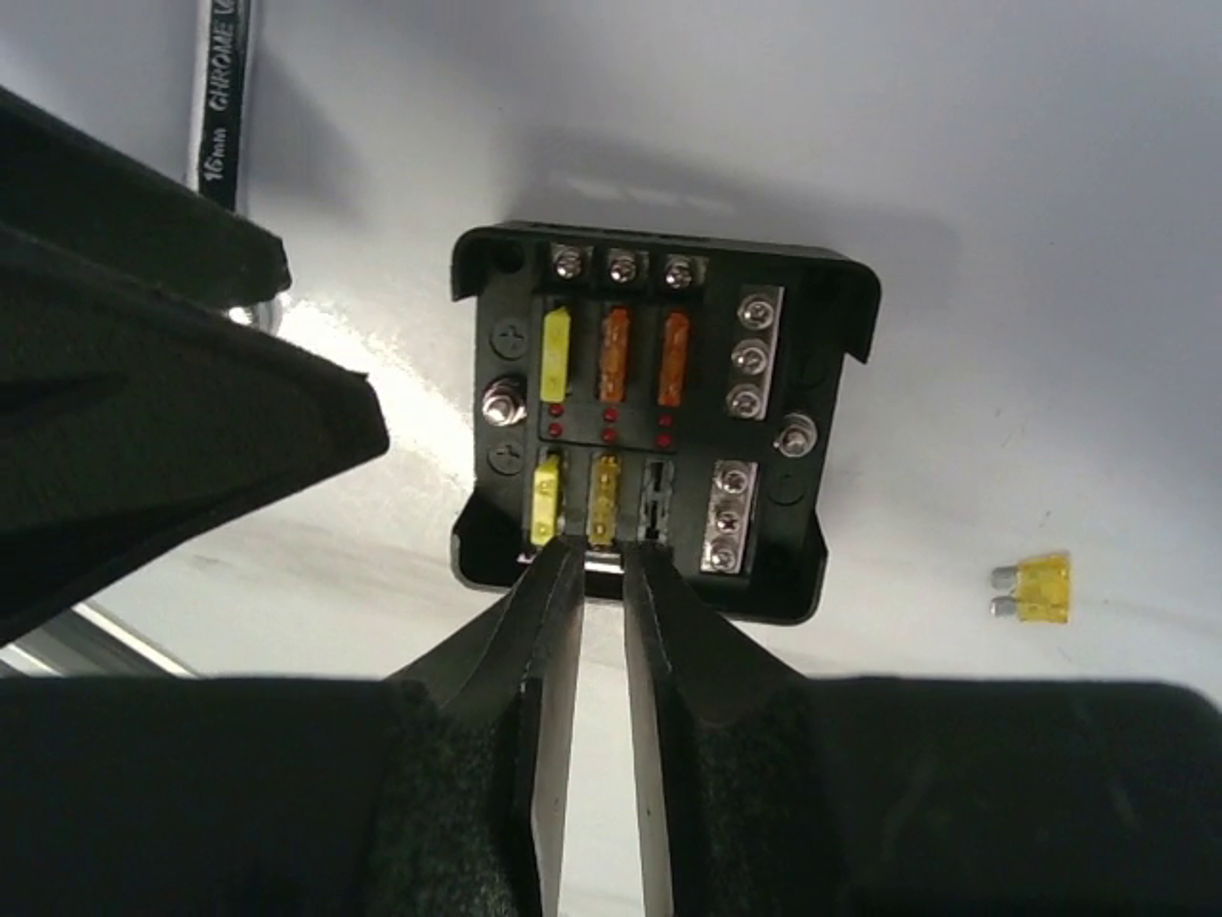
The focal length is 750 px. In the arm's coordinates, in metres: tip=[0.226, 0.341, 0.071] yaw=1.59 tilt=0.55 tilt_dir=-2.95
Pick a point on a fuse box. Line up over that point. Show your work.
Fuse box: pixel (661, 449)
Spot straight below the gripper: (606, 496)
Error right in the image ≈ 0.012 m
Error up in the image ≈ 0.012 m
Image right, in the arm's axes = (cos(yaw), sin(yaw)) = (cos(1.59), sin(1.59)) = (-0.019, 1.000)
Image up, in the arm's axes = (-sin(yaw), cos(yaw)) = (-1.000, -0.019)
Move = error right × image right + error up × image up = 0.012 × (-0.019, 1.000) + 0.012 × (-1.000, -0.019) = (-0.012, 0.012) m
Goal = tip + move = (0.226, 0.341) + (-0.012, 0.012) = (0.214, 0.353) m
Length of the move = √((-0.012)² + 0.012²) = 0.017 m
Already lined up (within 0.02 m)? 0.017 < 0.02, so yes
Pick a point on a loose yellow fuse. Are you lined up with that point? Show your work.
Loose yellow fuse: pixel (1032, 591)
Spot straight below the gripper: (606, 496)
Error right in the image ≈ 0.115 m
Error up in the image ≈ -0.036 m
Image right, in the arm's axes = (cos(yaw), sin(yaw)) = (cos(1.59), sin(1.59)) = (-0.019, 1.000)
Image up, in the arm's axes = (-sin(yaw), cos(yaw)) = (-1.000, -0.019)
Move = error right × image right + error up × image up = 0.115 × (-0.019, 1.000) + (-0.036) × (-1.000, -0.019) = (0.034, 0.116) m
Goal = tip + move = (0.226, 0.341) + (0.034, 0.116) = (0.260, 0.457) m
Length of the move = √(0.034² + 0.116²) = 0.121 m
Lined up (within 0.02 m)? 0.121 ≥ 0.02, so no
